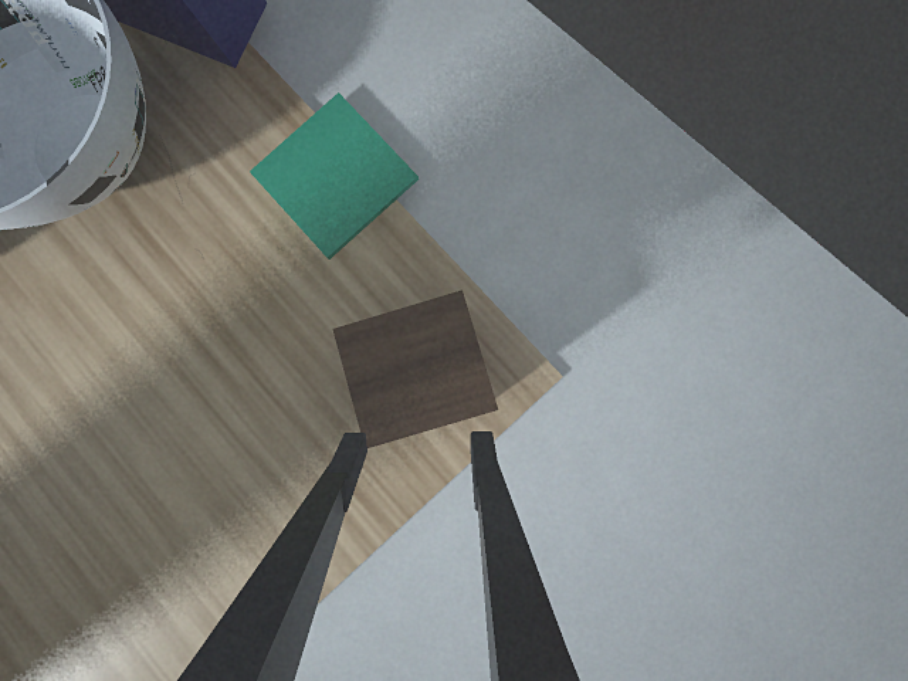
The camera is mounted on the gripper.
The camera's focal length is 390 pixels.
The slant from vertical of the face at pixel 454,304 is 90°.
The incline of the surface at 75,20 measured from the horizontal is 56°.
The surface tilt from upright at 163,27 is 0°.
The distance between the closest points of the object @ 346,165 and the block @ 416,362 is 1.6 in.
